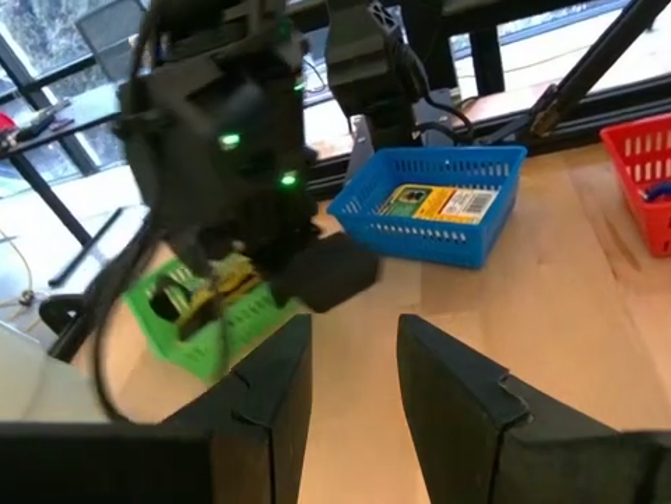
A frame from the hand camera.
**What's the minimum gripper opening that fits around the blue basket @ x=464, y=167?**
6.1 inches

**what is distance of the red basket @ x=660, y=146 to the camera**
14.3 inches

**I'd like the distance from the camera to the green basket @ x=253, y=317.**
16.0 inches

